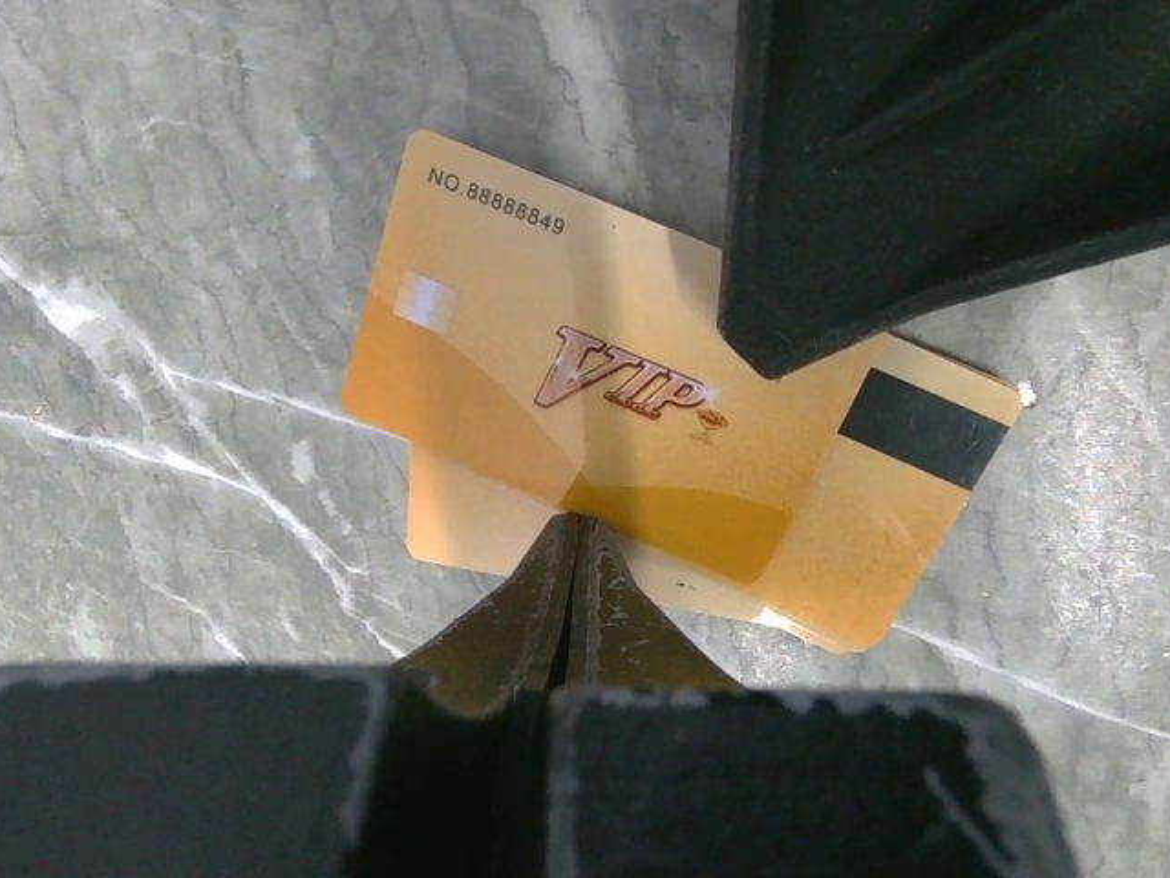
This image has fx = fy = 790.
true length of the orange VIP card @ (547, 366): 8.6 cm.
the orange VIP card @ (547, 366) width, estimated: 5.4 cm.
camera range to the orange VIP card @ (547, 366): 14.0 cm.
